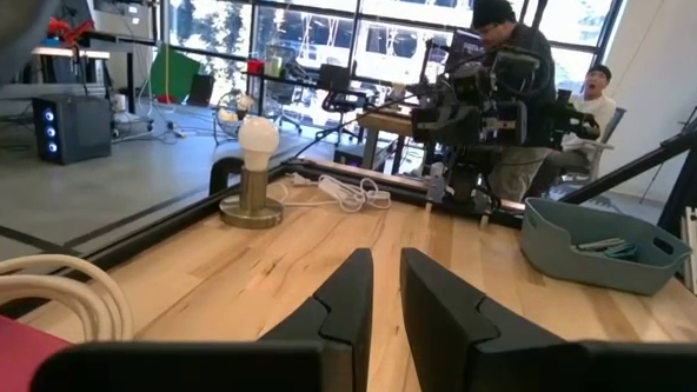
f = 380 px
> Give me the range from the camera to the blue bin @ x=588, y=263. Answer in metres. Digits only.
0.52
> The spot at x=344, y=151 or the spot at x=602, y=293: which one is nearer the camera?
spot at x=602, y=293
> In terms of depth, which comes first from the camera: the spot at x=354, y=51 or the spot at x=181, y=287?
spot at x=181, y=287
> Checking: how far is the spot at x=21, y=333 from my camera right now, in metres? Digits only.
0.23
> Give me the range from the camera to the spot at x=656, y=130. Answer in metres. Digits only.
3.85
